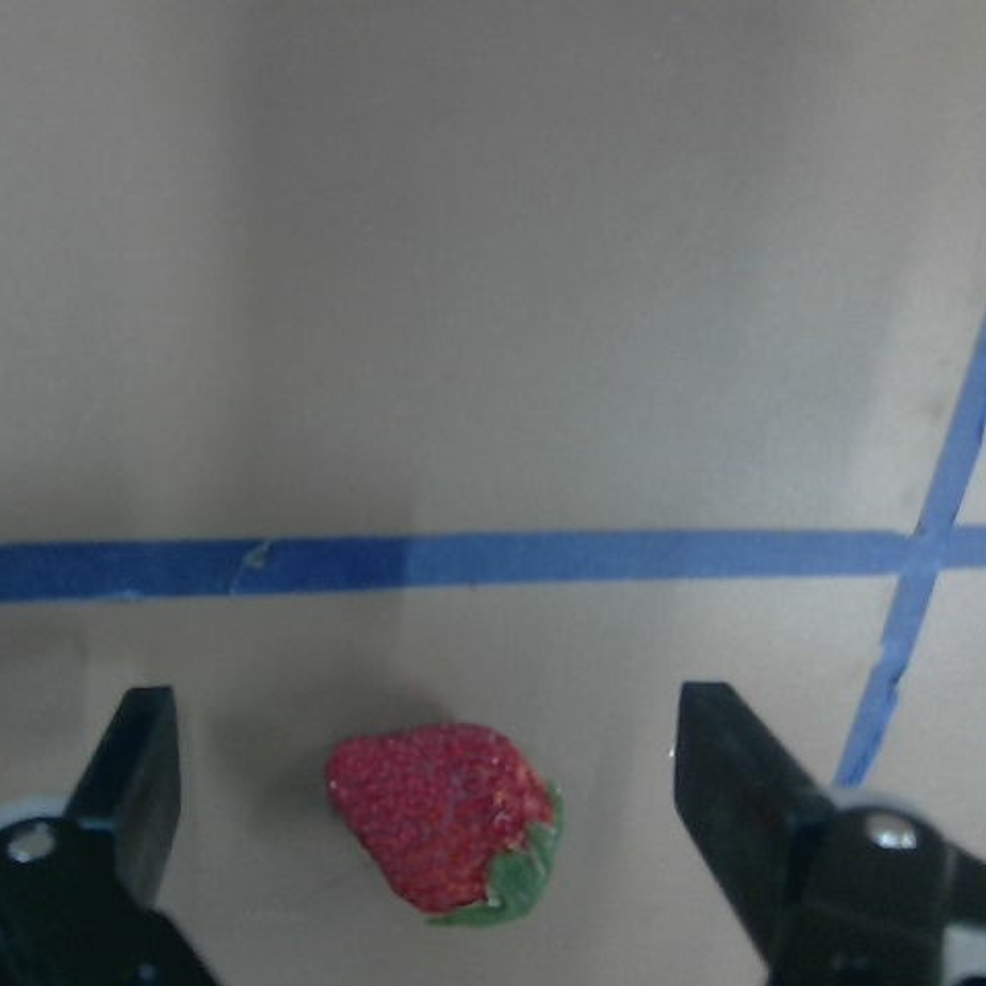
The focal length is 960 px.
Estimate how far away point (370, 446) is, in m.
0.151
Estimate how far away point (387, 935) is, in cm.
18.7
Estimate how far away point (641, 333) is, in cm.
15.9
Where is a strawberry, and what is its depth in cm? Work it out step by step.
Position in the image: (444, 802)
Opposite edges: (376, 735), (534, 902)
Size in pixels = sqrt((534 - 376)^2 + (902 - 735)^2) = 230 px
True size: about 3.7 cm
Depth = focal length * true size / size in pixels = 960 * 3.7 / 230 = 15.4 cm
